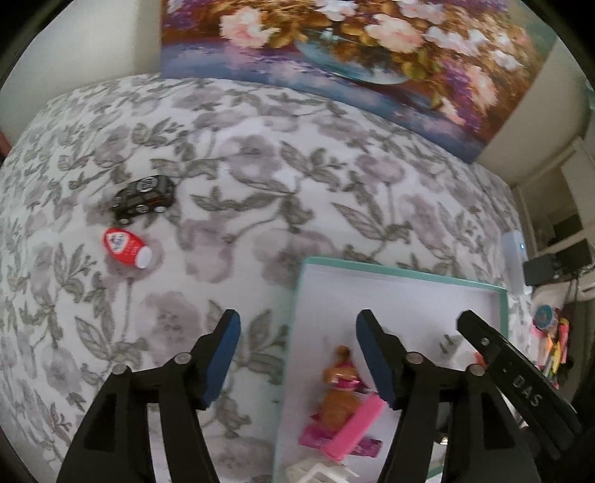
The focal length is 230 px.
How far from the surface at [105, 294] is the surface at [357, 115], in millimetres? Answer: 388 millimetres
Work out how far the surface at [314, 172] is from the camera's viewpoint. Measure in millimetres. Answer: 233 millimetres
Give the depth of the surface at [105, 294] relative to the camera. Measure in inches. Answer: 6.2 inches
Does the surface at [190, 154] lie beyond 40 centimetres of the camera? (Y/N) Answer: N
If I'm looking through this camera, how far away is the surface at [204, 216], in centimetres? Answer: 19.7 centimetres
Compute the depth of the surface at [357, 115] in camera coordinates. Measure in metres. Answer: 0.286 metres
